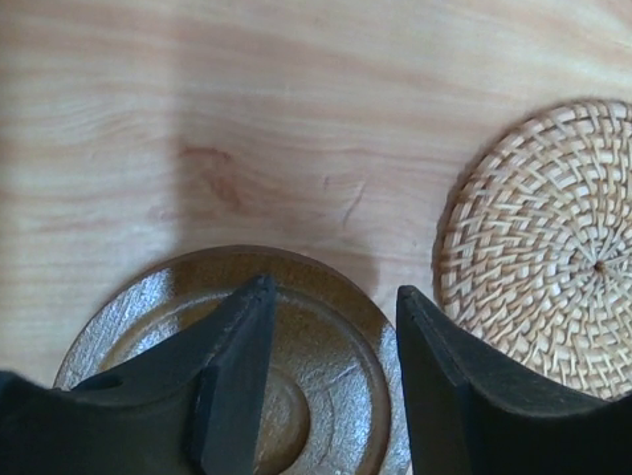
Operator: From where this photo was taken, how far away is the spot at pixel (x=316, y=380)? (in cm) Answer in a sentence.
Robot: Measured from the camera, the spot at pixel (x=316, y=380) is 16.1 centimetres away.
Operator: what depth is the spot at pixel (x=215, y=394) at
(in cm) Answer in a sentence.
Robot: In this image, the depth of the spot at pixel (x=215, y=394) is roughly 8.2 centimetres.
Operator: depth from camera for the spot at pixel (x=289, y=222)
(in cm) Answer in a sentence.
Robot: From the lens, the spot at pixel (x=289, y=222) is about 15.9 centimetres away.
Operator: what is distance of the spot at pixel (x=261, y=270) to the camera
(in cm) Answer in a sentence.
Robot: From the lens, the spot at pixel (x=261, y=270) is about 15.6 centimetres away.
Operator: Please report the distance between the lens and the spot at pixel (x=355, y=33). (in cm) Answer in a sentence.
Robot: The spot at pixel (x=355, y=33) sits 15.3 centimetres from the camera.
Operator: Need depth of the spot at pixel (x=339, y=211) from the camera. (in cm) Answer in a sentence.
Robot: The camera sees the spot at pixel (x=339, y=211) at a depth of 16.1 centimetres.
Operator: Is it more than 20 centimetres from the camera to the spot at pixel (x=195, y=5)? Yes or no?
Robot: No
